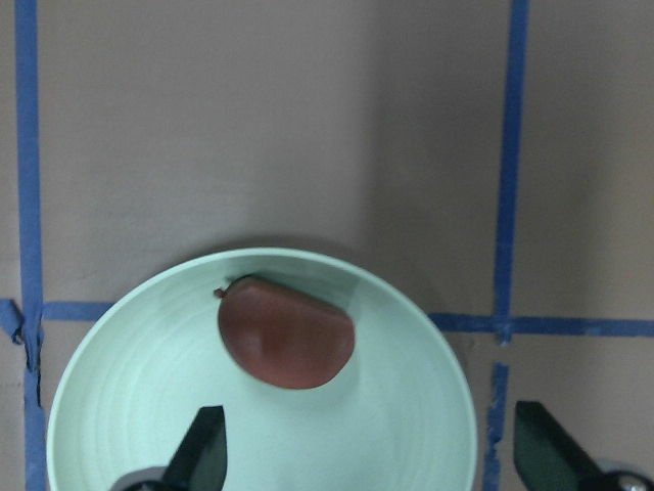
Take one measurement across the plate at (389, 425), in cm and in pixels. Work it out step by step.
Real span ~ 17.7 cm
Edges: (65, 369), (460, 369)
Apparent span = 460 - 65 = 395 px
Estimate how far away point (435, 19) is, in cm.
23.6
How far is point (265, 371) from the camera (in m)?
0.200
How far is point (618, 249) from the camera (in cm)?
25.4
